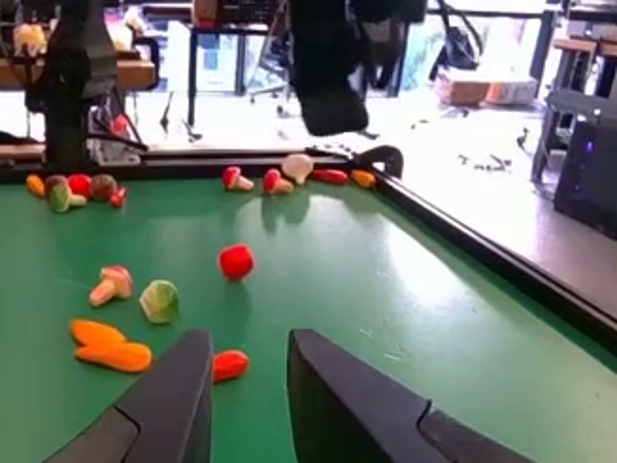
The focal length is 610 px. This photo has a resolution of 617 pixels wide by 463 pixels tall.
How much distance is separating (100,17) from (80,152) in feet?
0.494

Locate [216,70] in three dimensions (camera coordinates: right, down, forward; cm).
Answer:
(-55.0, -93.8, 359.7)

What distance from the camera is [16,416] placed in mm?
323

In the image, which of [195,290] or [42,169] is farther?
[42,169]

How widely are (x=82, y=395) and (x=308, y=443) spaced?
0.296 metres

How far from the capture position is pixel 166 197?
68.1cm

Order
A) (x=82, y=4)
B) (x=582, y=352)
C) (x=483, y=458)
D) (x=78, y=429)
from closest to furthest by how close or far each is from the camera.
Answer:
1. (x=483, y=458)
2. (x=78, y=429)
3. (x=582, y=352)
4. (x=82, y=4)

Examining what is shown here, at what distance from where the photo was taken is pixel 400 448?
0.067m

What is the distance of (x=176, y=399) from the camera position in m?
0.075

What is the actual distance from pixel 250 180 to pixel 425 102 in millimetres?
3580

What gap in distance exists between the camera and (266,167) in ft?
2.574

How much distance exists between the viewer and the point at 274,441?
0.321 m

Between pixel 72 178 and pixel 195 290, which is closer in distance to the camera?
pixel 195 290

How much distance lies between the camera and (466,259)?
1.943 ft

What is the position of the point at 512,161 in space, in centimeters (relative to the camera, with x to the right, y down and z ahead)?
(114.0, -39.5, 377.2)

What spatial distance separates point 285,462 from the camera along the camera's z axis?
1.027ft

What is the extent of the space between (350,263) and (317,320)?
11.1cm

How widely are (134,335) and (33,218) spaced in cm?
25.3

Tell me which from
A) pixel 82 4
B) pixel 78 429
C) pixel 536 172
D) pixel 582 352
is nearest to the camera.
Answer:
pixel 78 429

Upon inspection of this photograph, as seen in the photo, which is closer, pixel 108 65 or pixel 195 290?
pixel 195 290

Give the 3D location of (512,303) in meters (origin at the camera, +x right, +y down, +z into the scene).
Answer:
(0.159, 0.058, 0.520)

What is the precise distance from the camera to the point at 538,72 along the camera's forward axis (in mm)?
4143

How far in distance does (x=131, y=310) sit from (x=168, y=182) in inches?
12.58
